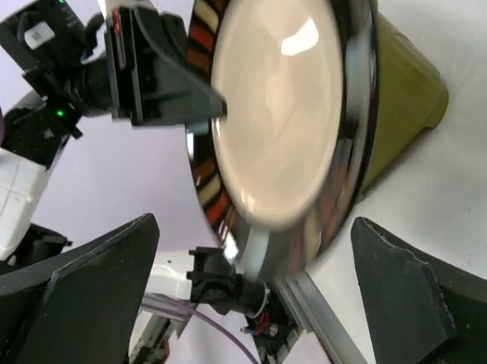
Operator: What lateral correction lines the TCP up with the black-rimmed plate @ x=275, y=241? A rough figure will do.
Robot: 1 cm to the right
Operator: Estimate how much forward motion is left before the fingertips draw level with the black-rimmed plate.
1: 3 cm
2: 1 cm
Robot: 1
